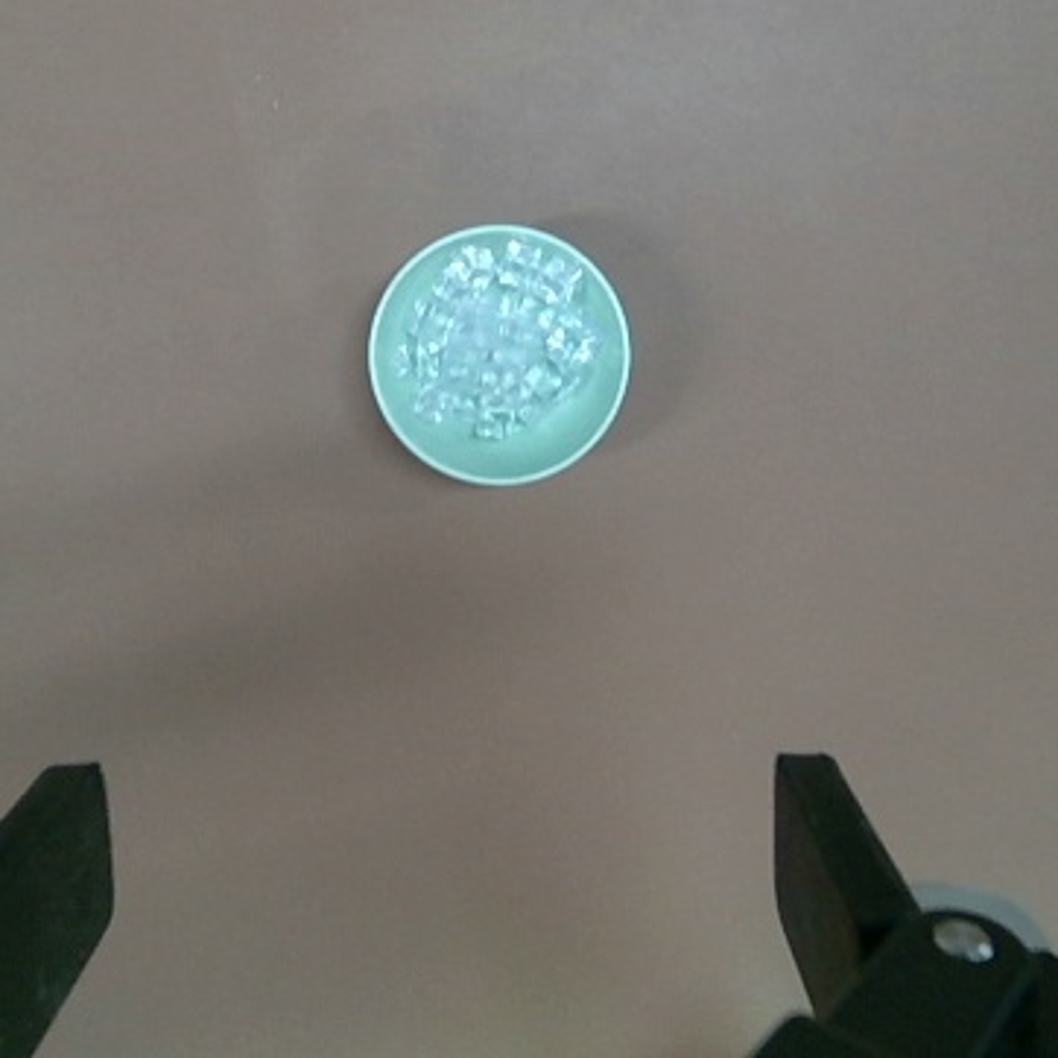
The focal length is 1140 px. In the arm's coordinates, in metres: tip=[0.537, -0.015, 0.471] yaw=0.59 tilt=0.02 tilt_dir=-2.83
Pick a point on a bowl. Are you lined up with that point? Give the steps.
Bowl: pixel (565, 434)
Spot straight below the gripper: (509, 386)
Gap right in the picture ~ 0.030 m
Gap up in the picture ~ -0.025 m
Picture right, in the arm's axes = (cos(yaw), sin(yaw)) = (cos(0.59), sin(0.59)) = (0.831, 0.556)
Picture up, in the arm's axes = (-sin(yaw), cos(yaw)) = (-0.556, 0.831)
Move = gap right * picture right + gap up * picture up = 0.030 * (0.831, 0.556) + (-0.025) * (-0.556, 0.831) = (0.039, -0.004) m
Target = tip + move = (0.537, -0.015) + (0.039, -0.004) = (0.576, -0.019) m
Distance to move = sqrt(0.039**2 + (-0.004)**2) = 0.039 m
Lined up (within 0.02 m)? 0.039 >= 0.02, so no
